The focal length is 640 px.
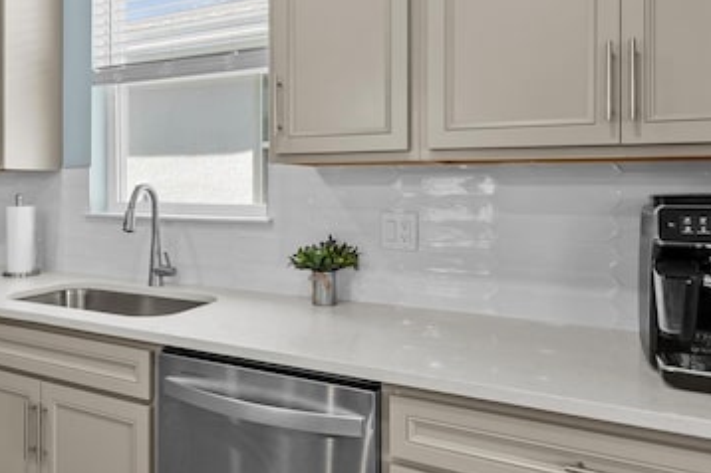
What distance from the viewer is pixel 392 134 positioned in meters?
1.74

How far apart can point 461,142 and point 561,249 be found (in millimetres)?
478

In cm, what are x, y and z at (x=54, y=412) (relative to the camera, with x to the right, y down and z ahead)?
(-93, 54, 191)

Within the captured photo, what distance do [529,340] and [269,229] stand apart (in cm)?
98

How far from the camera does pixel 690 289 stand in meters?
1.39

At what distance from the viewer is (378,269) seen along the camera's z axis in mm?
2135

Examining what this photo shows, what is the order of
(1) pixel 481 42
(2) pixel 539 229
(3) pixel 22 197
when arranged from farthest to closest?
(3) pixel 22 197 → (2) pixel 539 229 → (1) pixel 481 42

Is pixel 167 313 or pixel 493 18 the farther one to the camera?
pixel 167 313

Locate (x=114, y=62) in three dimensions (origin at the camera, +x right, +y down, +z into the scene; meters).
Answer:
(-1.03, -0.74, 2.56)

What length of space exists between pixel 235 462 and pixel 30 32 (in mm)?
1979

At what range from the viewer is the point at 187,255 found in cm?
242

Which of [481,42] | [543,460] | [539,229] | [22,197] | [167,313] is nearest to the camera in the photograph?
[543,460]

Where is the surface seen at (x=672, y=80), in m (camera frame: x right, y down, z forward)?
(0.68, -0.35, 1.46)

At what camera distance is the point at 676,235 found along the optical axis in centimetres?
137

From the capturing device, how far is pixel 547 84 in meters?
1.56

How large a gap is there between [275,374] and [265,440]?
0.16 m

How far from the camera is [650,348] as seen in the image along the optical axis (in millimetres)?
1506

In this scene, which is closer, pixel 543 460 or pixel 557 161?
pixel 543 460

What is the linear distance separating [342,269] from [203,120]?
85cm

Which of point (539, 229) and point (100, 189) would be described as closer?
point (539, 229)

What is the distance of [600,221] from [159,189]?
1643 millimetres

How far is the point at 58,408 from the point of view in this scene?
1897mm

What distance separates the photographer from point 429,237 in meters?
2.05
